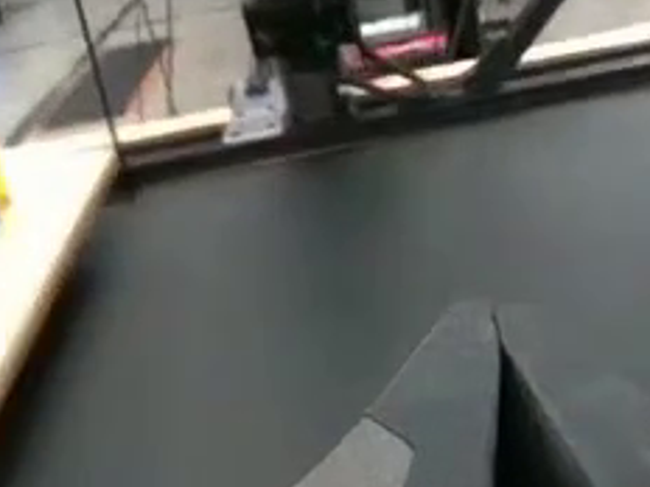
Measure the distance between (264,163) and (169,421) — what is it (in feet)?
1.080

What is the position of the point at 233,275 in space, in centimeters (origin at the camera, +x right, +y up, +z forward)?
(-5.6, -2.0, 58.8)

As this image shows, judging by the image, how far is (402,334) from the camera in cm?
48.4

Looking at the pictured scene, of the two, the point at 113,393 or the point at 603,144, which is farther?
the point at 603,144

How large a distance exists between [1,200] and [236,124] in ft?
0.732

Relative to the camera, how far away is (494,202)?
598 mm

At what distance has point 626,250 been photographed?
1.670 feet

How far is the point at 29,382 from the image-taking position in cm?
52.5

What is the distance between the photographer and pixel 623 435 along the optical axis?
2.76 inches

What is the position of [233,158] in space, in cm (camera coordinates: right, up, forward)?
(-7.4, 7.2, 77.0)

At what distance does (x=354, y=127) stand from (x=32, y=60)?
392.7cm

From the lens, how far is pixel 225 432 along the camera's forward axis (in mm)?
444

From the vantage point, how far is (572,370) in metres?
0.083

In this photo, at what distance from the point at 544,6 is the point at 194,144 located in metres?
0.320

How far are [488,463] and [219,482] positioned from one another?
35.9 cm

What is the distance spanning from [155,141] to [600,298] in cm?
46.7

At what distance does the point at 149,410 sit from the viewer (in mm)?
476

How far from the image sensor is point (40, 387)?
51.9 centimetres

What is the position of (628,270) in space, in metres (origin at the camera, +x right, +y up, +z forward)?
(0.169, -0.015, 0.490)
